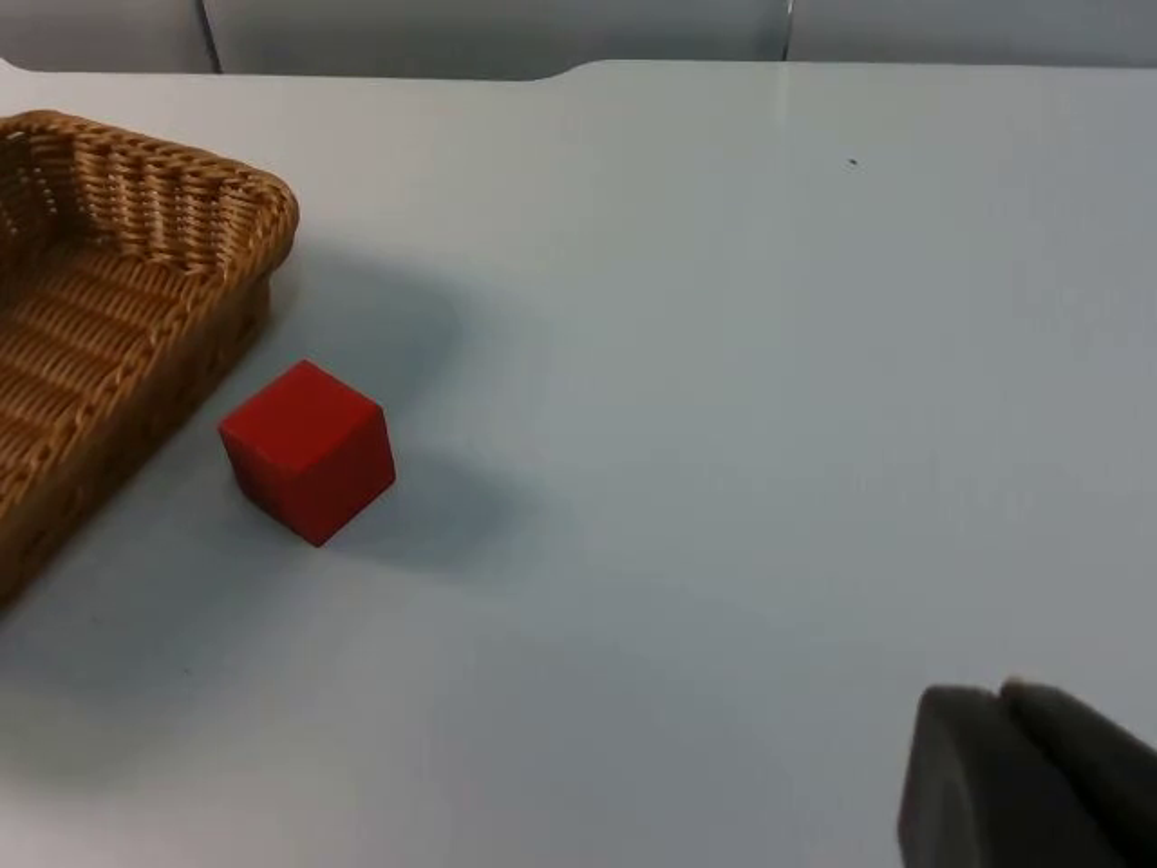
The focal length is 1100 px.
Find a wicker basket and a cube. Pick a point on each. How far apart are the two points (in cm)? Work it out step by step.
Wicker basket: at (141, 245), depth ≈ 60.3 cm
Cube: at (308, 442), depth ≈ 45.6 cm
Difference across the image ≈ 16.6 cm
Depth difference = 60.3 - 45.6 = 14.7 cm
Distance = √(difference across the image² + depth difference²) = √(16.6² + 14.7²) = 22.2 cm
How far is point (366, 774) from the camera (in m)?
0.410
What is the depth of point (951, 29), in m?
0.753
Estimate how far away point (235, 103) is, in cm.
72.0
